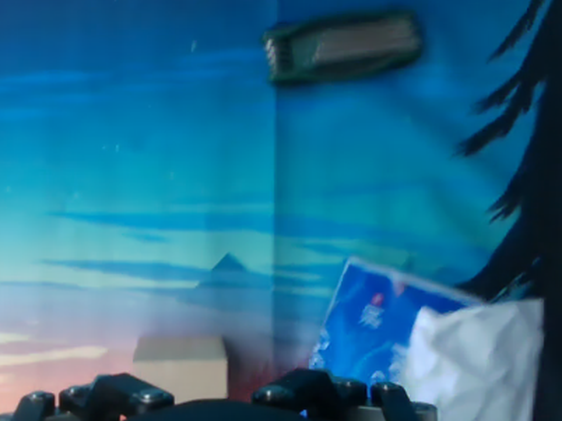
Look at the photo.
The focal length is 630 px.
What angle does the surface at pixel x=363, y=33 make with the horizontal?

Roughly 10°

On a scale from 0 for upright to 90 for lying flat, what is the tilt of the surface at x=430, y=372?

Roughly 83°

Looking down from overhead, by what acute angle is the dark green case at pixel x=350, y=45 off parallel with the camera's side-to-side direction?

Roughly 7°

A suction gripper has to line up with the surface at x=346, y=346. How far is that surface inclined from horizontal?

Roughly 28°

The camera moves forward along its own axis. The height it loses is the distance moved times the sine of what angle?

Roughly 80°

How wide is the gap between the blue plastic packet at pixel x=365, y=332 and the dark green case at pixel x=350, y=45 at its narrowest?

Roughly 12.2 centimeters

